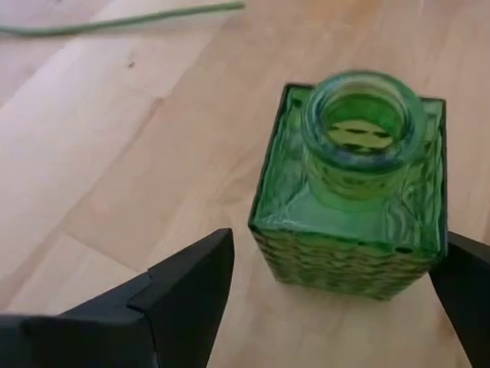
**to get to the green vase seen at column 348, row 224, which way does the gripper go and how far on each axis
(Unit: centimeters)**
Right: 0.4 centimetres, up: 1.7 centimetres, back: 1.9 centimetres

